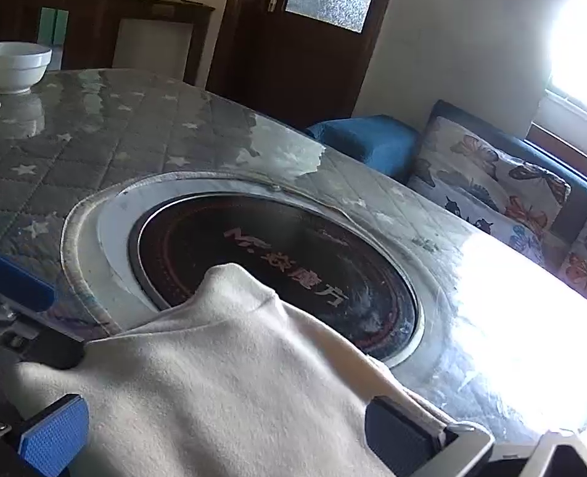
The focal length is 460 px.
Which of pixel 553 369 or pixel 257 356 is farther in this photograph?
pixel 553 369

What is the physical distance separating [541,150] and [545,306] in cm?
163.8

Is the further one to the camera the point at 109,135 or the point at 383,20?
the point at 383,20

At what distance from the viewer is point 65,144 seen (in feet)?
1.45

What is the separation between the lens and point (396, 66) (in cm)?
199.5

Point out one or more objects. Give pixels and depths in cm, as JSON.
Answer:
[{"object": "cream soft cotton garment", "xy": [227, 405], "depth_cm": 19.1}]

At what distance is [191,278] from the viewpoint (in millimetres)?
316

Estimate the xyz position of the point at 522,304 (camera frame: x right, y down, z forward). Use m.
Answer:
(0.253, 0.064, 0.454)

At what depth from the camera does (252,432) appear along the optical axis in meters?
0.18

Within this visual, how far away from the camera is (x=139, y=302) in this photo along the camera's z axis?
0.27m

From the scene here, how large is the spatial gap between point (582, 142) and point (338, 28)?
1470mm

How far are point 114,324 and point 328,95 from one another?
7.479 ft

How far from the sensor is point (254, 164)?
0.54 metres

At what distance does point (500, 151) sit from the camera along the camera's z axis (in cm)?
174.8

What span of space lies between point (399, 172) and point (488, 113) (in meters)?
0.59

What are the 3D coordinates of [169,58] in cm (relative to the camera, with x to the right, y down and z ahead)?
(-69.6, -108.0, 249.6)

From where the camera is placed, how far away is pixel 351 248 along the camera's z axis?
432 mm

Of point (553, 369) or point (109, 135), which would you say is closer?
point (553, 369)
